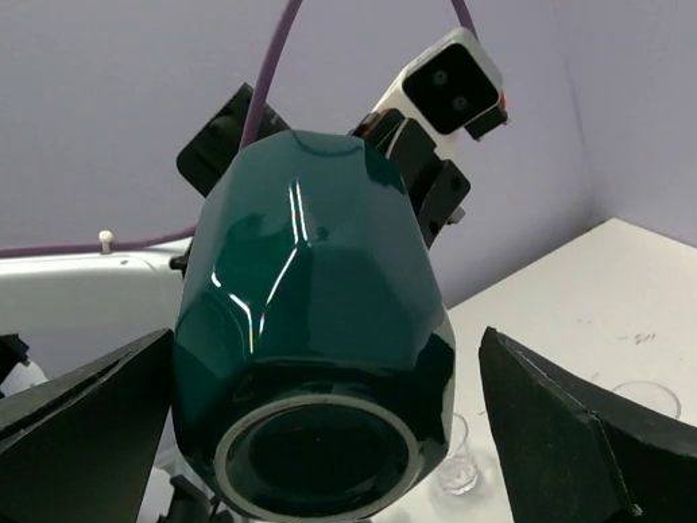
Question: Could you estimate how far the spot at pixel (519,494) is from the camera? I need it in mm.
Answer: 115 mm.

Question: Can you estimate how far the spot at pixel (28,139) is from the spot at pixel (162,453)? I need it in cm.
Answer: 50.0 cm.

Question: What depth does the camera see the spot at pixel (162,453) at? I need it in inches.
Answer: 32.7 in.

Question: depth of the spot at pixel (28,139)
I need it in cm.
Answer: 64.2 cm.

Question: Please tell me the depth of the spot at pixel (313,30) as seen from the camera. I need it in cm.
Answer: 69.6 cm.

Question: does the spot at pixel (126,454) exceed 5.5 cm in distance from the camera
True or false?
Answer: True.

